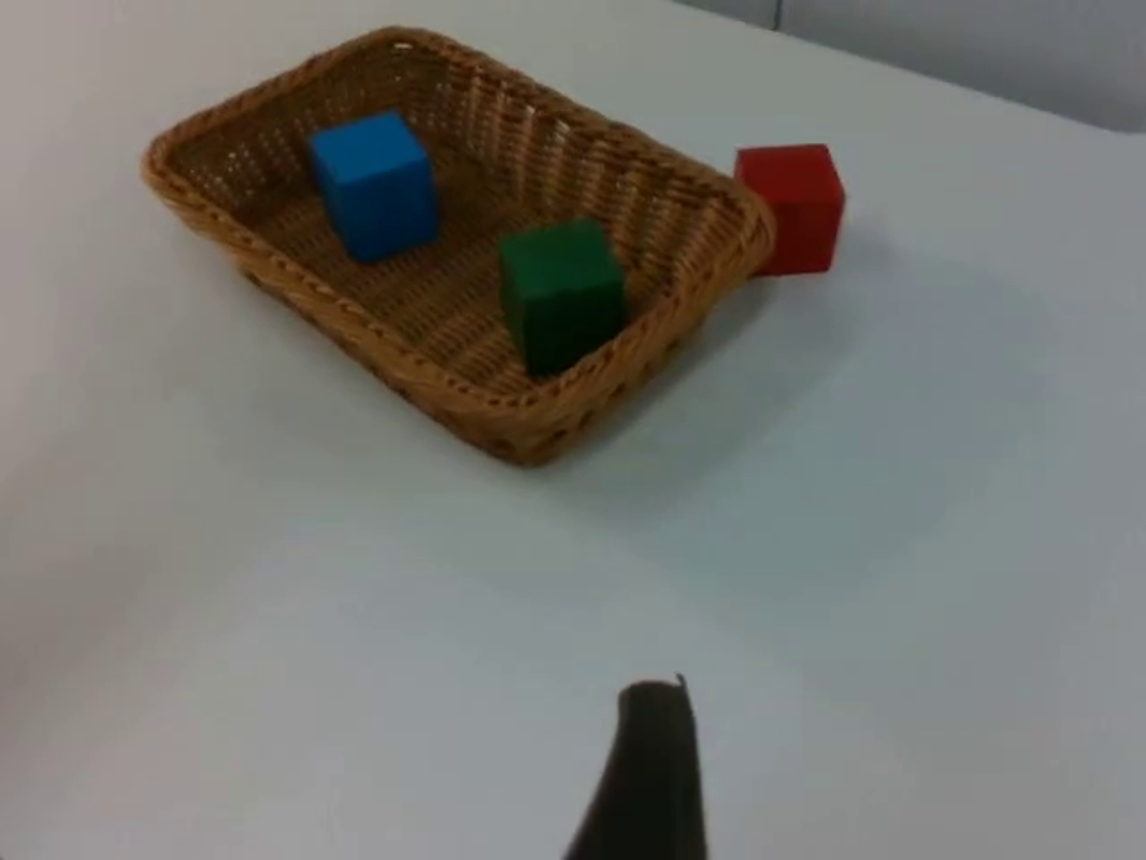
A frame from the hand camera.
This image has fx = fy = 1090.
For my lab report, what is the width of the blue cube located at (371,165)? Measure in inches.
Something like 2.3 inches.
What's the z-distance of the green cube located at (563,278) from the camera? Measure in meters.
0.495 meters, roughly.
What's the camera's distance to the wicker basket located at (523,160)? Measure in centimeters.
It's about 61.2 centimeters away.
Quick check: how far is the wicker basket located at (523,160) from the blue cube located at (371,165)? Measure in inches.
About 3.7 inches apart.
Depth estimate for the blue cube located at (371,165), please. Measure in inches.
Somewhere near 21.9 inches.
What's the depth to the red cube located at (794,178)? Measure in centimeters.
About 56.5 centimeters from the camera.
